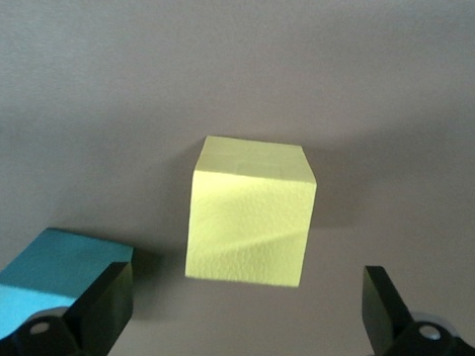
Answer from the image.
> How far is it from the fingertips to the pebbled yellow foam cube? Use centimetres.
The straight-line distance between the gripper tips and the pebbled yellow foam cube is 4.4 cm.
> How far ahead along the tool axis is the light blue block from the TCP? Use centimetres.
Ignoring sideways offset, the light blue block is ahead of the fingertips along the gripper's pointing direction by 6.7 cm.
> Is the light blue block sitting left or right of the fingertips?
Measured against the claw, the light blue block lies left.
